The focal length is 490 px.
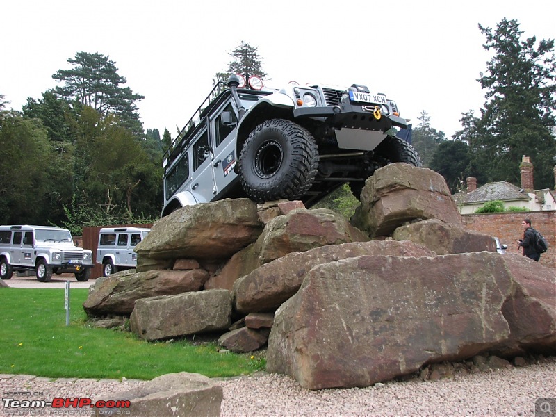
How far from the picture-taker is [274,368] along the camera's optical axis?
485 cm

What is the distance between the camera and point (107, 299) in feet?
25.3

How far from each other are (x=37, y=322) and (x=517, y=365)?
7015mm

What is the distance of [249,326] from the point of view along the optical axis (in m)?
5.99

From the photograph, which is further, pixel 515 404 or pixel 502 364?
pixel 502 364

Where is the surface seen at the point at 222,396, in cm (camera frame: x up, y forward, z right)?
(-128, 333, -38)

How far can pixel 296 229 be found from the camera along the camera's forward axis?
5836 mm

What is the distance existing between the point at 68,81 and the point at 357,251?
63.4 meters

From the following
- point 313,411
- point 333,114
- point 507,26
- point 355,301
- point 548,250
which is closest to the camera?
point 313,411

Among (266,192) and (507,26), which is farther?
(507,26)

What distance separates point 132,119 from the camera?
5706 cm

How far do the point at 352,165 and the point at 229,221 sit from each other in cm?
200

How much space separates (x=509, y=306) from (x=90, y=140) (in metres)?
34.9

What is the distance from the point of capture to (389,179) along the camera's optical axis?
20.4 ft

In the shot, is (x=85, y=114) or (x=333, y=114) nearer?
(x=333, y=114)

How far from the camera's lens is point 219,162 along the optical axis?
312 inches

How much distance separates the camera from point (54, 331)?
7156 mm

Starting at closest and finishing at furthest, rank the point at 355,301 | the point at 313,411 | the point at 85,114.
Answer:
the point at 313,411 → the point at 355,301 → the point at 85,114

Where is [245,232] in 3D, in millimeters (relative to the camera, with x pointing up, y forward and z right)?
(-355, 7223, -478)

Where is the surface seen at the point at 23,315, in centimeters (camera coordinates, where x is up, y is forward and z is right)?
(-191, 867, -451)

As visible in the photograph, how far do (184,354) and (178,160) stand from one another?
15.4ft

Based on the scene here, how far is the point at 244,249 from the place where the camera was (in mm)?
7355

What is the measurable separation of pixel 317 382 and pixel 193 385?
1280 millimetres
